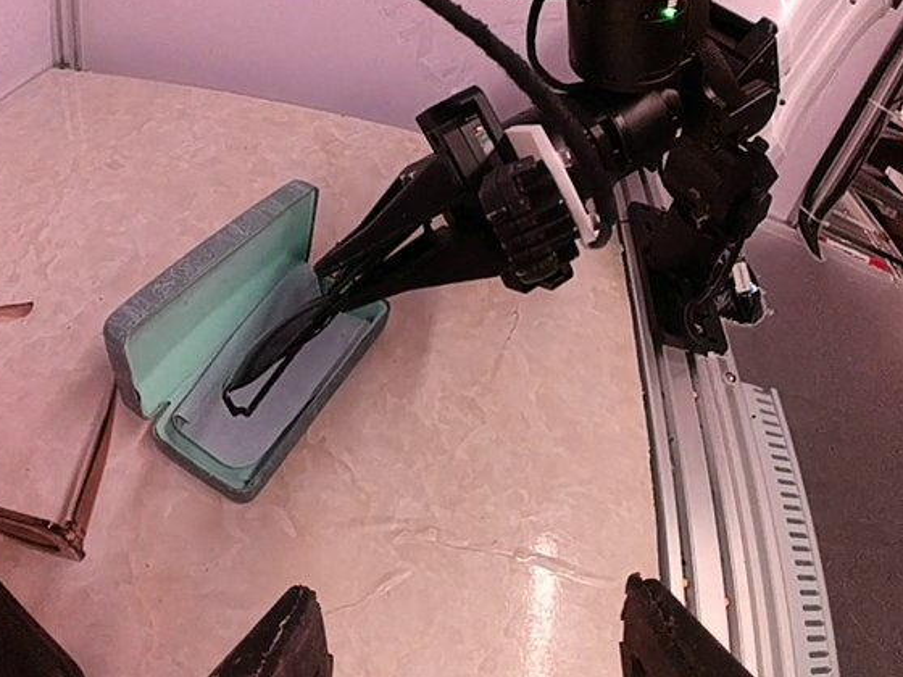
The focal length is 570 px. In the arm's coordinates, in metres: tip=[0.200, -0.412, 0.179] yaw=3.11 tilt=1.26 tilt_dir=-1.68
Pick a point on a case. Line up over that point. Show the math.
Case: pixel (178, 340)
Going straight down, the gripper lands: below the image
Error right in the image ≈ -0.124 m
Error up in the image ≈ 0.156 m
Image right, in the arm's axes = (cos(yaw), sin(yaw)) = (cos(3.11), sin(3.11)) = (-1.000, 0.032)
Image up, in the arm's axes = (-sin(yaw), cos(yaw)) = (-0.032, -1.000)
Move = error right · image right + error up · image up = -0.124 · (-1.000, 0.032) + 0.156 · (-0.032, -1.000) = (0.119, -0.160) m
New position = tip + move = (0.200, -0.412) + (0.119, -0.160) = (0.319, -0.572) m
Distance to move = √(0.119² + (-0.160)²) = 0.199 m
Lined up before the move (within 0.02 m)? 0.199 ≥ 0.02, so no
